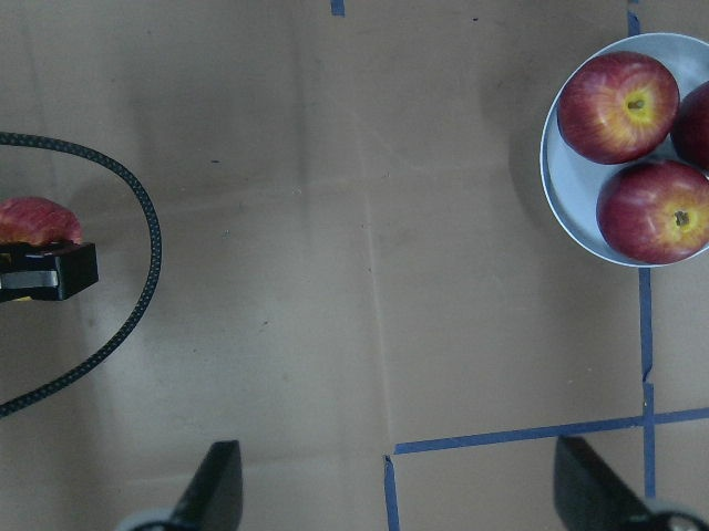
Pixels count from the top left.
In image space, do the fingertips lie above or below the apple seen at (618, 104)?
below
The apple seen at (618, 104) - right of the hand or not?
yep
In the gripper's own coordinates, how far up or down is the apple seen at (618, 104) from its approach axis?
5.8 in up
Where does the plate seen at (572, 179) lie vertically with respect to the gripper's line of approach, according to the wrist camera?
4.0 in up
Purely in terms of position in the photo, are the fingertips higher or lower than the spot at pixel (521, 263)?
lower
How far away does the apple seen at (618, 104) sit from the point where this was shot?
13.8 in
